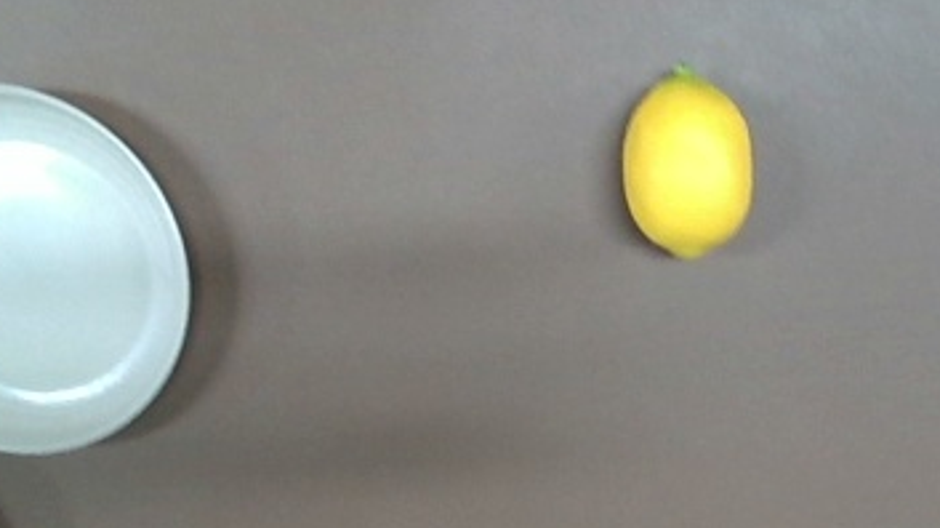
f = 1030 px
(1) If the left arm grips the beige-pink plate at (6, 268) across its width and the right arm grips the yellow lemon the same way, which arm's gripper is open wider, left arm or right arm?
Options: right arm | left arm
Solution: left arm
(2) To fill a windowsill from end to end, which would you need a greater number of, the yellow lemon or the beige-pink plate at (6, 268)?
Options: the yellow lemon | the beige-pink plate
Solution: the yellow lemon
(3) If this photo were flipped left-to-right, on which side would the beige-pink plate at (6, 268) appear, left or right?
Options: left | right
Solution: right
